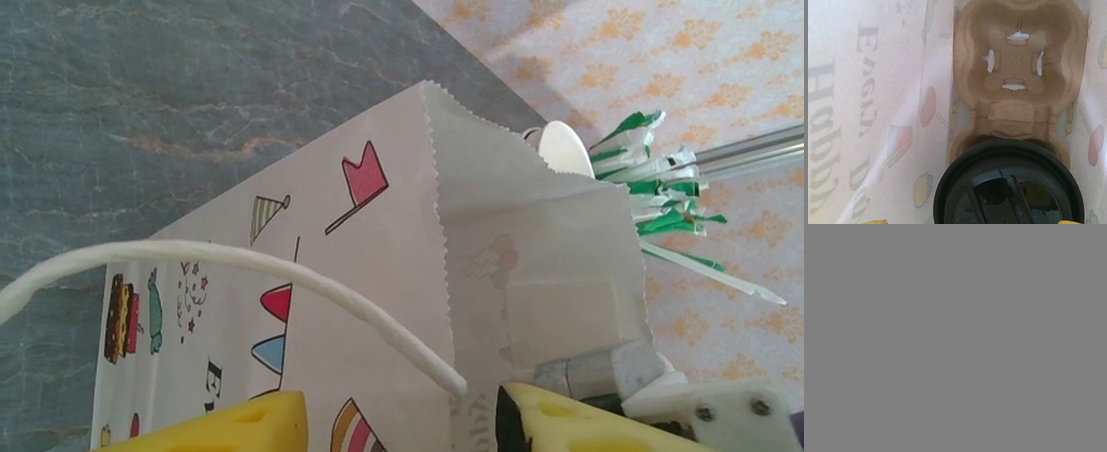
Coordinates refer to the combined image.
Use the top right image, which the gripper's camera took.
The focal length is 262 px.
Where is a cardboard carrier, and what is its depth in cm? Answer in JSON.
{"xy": [1023, 51], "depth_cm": 24.9}
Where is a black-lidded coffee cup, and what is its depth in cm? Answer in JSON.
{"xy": [1009, 211], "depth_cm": 13.8}
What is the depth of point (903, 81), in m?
0.138
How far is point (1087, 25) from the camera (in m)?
0.203
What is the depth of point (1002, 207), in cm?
13.8
